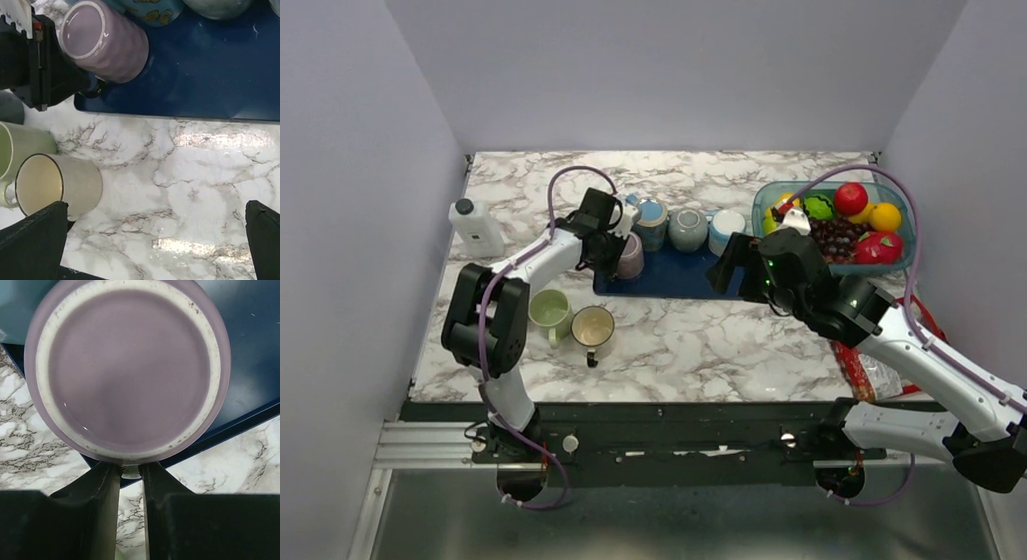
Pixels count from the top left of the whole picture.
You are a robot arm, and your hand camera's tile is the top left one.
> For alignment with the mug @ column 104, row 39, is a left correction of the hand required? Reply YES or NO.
YES
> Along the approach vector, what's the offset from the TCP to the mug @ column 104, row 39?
Measured along the approach axis, the fingertips are short of the mug @ column 104, row 39 by 26.6 cm.
